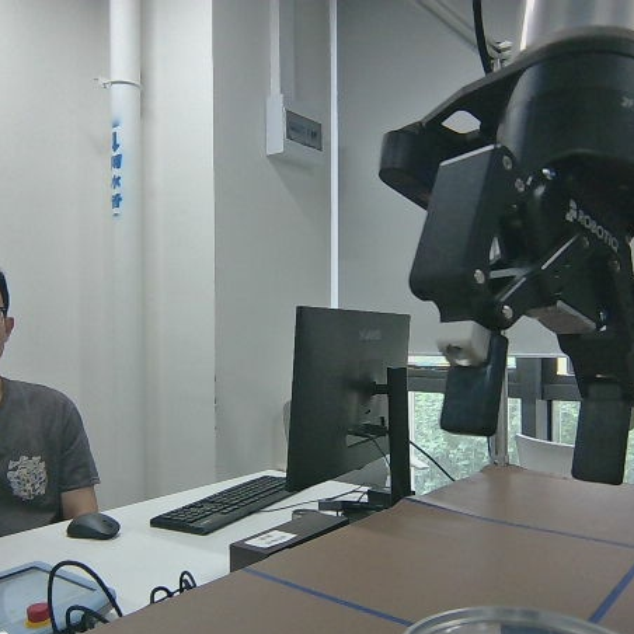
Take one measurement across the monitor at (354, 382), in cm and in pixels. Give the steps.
True size ≈ 31.8 cm
Opposite edges: (348, 471), (359, 310)
Size in the image = √((359 − 348)² + (471 − 310)²) = 161 px
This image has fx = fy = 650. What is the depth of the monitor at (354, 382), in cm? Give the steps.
Depth = focal length × true size / size in the image = 650 × 31.8 / 161 = 128.4 cm
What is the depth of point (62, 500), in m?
1.429
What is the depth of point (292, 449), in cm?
110.4
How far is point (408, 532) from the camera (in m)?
0.972
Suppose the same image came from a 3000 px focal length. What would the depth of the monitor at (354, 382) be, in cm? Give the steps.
Depth = focal length × true size / size in the image = 3000 × 31.8 / 161 = 592.5 cm
